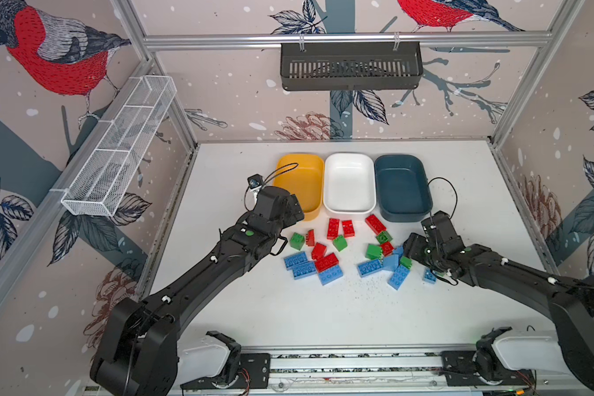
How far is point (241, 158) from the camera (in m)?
1.200
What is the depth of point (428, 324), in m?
0.828
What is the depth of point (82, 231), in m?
0.739
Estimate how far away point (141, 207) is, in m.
0.972
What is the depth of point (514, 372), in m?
0.735
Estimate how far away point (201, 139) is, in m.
1.262
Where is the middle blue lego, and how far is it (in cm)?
(366, 268), 89.2 cm
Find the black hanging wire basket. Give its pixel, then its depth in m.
(314, 66), 1.082 m
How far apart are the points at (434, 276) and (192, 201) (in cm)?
78.3
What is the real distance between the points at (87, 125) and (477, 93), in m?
1.165
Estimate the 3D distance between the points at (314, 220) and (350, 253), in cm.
14.9
